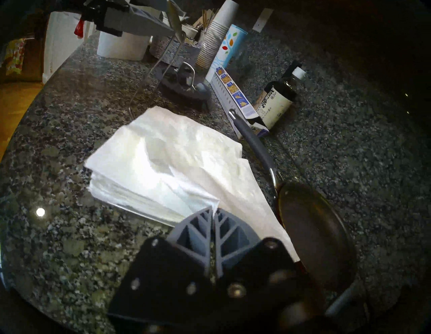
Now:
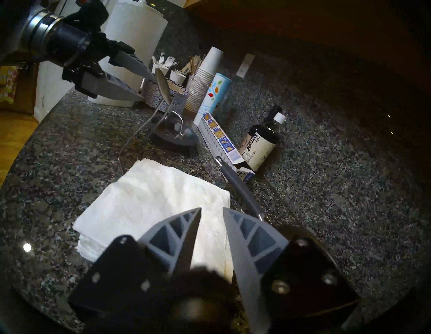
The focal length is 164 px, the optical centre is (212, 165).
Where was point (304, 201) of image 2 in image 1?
[317, 162]
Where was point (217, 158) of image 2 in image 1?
[230, 111]
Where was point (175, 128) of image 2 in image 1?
[186, 82]
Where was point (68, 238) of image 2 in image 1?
[79, 181]
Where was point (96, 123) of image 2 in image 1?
[106, 76]
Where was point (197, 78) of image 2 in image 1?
[210, 31]
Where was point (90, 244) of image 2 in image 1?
[102, 182]
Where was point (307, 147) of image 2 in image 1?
[325, 107]
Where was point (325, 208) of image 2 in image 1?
[338, 170]
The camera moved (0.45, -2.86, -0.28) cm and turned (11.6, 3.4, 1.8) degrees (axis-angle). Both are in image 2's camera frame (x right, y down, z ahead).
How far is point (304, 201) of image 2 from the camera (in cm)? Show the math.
Same point in image 1: (317, 162)
Lens distortion: too large to triangulate
Depth ≈ 43.2 cm
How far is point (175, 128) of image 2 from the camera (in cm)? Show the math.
Same point in image 1: (186, 82)
Lens distortion: small
Corrected for the turn = (186, 82) rotated by (-11.6, -3.4, -1.8) degrees = (176, 121)
Shift in y = 121 - 128 = -7 px, too small to triangulate
Depth ≈ 48.1 cm
